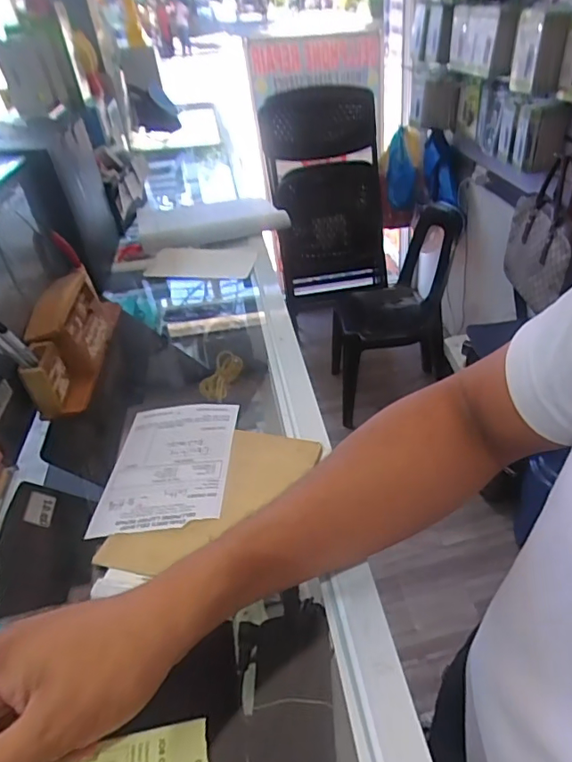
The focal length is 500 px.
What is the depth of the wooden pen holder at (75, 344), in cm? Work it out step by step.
Edge pixels: (87, 274), (41, 414)
True size ≈ 16.9 cm
Size in the image = √((87 − 41)² + (414 − 274)²) = 147 px
Distance from the camera = focal length × true size / size in the image = 500 × 16.9 / 147 = 57.5 cm
